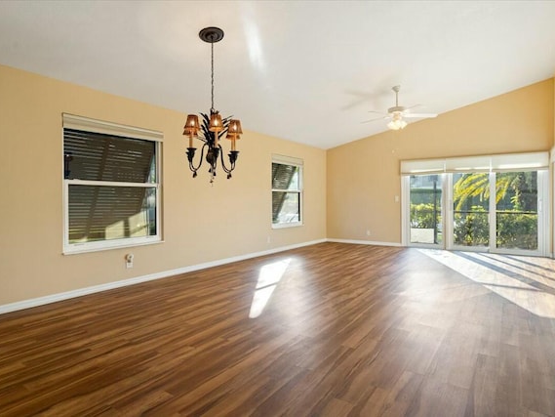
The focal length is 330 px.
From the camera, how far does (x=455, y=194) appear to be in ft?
23.9

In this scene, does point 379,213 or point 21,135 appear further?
point 379,213

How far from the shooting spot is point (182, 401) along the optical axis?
1.87m

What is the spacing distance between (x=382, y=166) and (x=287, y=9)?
18.8 ft

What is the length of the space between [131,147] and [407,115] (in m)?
4.28

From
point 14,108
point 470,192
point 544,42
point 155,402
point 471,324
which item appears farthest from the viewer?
point 470,192

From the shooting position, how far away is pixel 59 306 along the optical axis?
3693mm

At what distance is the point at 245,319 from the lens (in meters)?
3.16

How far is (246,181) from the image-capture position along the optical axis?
6.49m

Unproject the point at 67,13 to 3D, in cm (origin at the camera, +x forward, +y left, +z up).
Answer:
(284, 178, 166)

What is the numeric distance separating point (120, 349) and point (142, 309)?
97 centimetres

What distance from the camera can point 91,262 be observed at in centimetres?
420

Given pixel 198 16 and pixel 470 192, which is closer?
pixel 198 16

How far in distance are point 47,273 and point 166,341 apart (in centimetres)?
207

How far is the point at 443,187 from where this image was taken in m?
7.40

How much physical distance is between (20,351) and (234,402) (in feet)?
6.25

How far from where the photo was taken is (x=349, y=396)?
6.11 ft

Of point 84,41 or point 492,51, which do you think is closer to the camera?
point 84,41

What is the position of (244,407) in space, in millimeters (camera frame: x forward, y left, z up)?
(1799, 180, -1093)

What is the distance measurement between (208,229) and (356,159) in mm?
4665

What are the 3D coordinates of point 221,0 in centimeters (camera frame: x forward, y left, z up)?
(285, 48, 181)

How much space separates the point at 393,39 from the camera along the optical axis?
391cm

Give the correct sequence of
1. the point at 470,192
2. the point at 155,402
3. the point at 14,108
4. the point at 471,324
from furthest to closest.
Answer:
the point at 470,192
the point at 14,108
the point at 471,324
the point at 155,402
